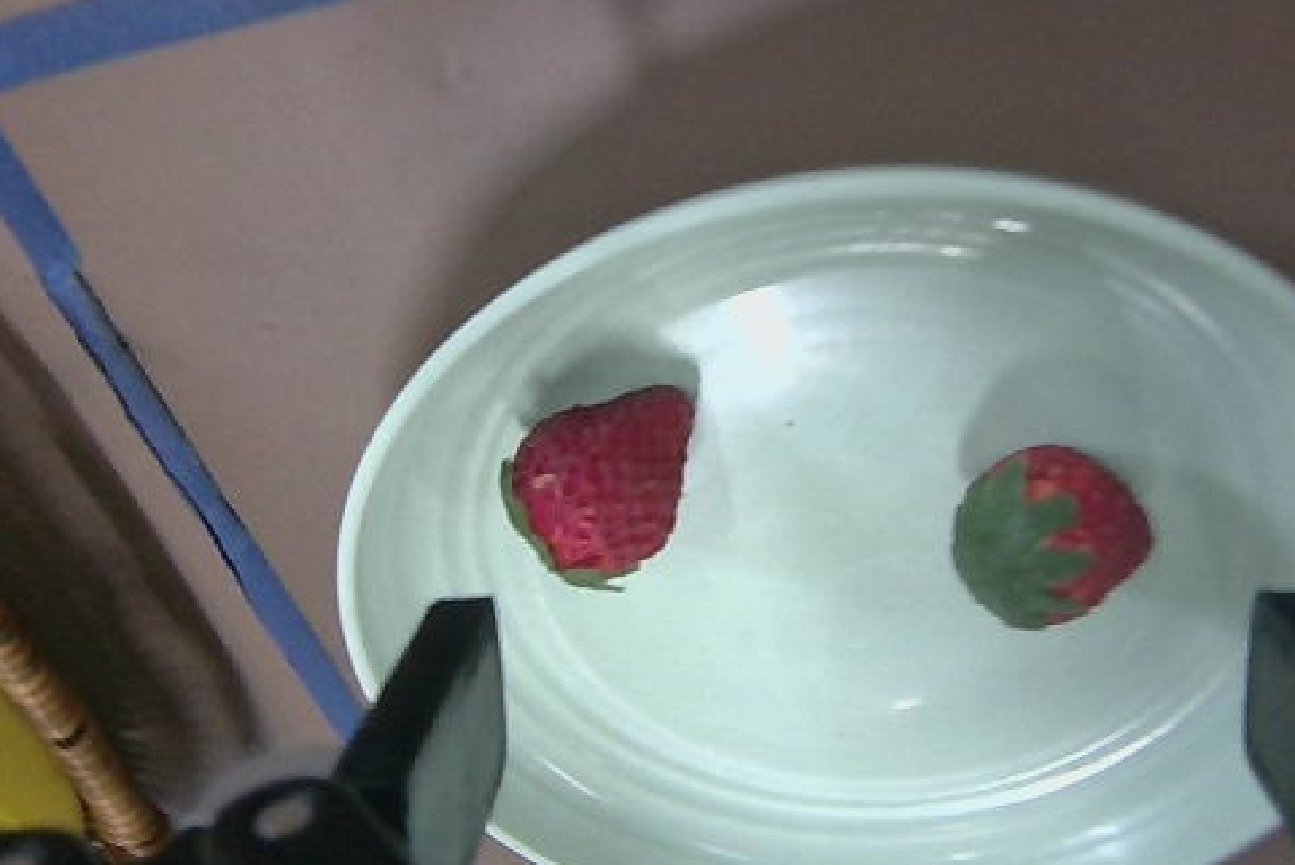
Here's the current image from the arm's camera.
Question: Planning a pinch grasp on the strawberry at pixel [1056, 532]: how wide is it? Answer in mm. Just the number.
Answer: 32

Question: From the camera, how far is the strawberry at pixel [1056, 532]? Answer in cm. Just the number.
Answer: 20.9

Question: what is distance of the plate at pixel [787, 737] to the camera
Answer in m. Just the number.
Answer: 0.275

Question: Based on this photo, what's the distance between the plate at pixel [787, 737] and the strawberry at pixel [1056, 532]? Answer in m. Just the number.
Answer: 0.097

